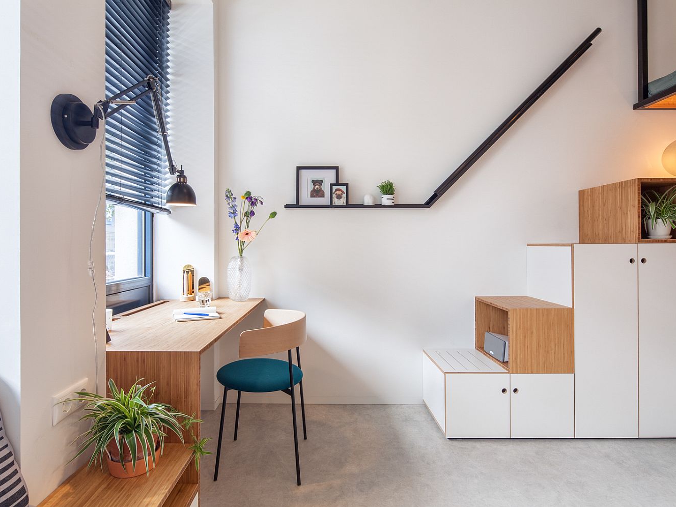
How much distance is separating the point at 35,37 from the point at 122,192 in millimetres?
1152

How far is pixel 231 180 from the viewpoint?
255 cm

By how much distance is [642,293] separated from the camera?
2121 millimetres

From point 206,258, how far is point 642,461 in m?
2.73

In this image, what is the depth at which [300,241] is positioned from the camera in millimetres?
2543

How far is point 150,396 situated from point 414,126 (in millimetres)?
2224

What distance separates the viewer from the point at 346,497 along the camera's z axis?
1591mm

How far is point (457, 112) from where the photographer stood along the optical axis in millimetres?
2533

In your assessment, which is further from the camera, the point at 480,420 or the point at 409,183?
the point at 409,183

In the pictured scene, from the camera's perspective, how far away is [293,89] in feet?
8.30

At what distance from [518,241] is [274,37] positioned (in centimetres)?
220

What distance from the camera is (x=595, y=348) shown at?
2124 mm

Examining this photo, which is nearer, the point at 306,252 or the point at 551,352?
the point at 551,352

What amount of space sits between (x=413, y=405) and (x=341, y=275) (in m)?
1.03

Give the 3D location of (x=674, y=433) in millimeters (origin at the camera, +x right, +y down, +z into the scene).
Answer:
(1920, 1031, 2129)

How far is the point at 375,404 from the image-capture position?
2542 mm

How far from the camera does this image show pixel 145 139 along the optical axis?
2.24 metres

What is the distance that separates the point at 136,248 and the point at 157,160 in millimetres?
587

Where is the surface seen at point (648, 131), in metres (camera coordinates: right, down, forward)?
(2.12, -0.83, 2.54)

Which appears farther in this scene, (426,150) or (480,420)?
(426,150)

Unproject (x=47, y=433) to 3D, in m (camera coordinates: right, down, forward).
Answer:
(-0.78, 0.48, 0.96)
